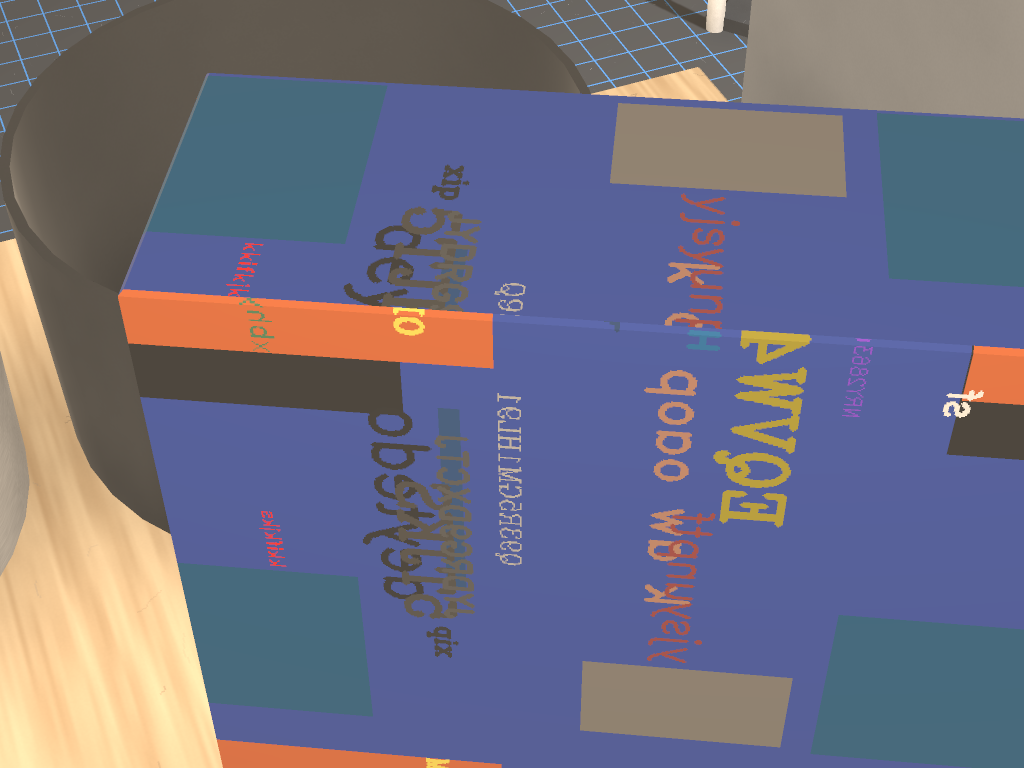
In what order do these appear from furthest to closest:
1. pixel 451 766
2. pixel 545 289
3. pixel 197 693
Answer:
pixel 197 693, pixel 451 766, pixel 545 289

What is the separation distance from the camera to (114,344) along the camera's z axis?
1.504ft

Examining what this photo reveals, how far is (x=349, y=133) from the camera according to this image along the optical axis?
0.292 m

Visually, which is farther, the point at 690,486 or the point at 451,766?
the point at 451,766

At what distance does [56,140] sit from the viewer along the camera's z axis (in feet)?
1.728

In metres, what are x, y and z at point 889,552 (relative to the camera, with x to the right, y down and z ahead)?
(0.062, 0.028, 0.287)

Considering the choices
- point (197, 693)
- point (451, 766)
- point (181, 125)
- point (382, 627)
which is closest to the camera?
point (382, 627)

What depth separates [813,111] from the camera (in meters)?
0.296

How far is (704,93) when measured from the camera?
0.670 m

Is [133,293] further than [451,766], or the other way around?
[451,766]

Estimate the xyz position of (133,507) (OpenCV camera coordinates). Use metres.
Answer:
(-0.113, 0.037, 0.517)

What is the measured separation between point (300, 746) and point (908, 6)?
1.162ft

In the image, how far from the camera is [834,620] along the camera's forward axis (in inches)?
11.85

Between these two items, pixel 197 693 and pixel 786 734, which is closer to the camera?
pixel 786 734

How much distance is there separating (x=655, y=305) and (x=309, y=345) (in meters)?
0.054

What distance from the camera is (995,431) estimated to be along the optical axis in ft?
0.869

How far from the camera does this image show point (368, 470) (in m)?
0.286

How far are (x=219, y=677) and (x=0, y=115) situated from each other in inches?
61.05

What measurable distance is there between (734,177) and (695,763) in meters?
0.120

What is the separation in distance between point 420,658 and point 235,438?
6.3 centimetres

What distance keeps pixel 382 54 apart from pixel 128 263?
0.111 meters

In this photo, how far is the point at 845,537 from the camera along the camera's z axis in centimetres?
28.6

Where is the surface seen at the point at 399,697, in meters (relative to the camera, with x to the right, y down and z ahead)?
(-0.021, 0.060, 0.331)
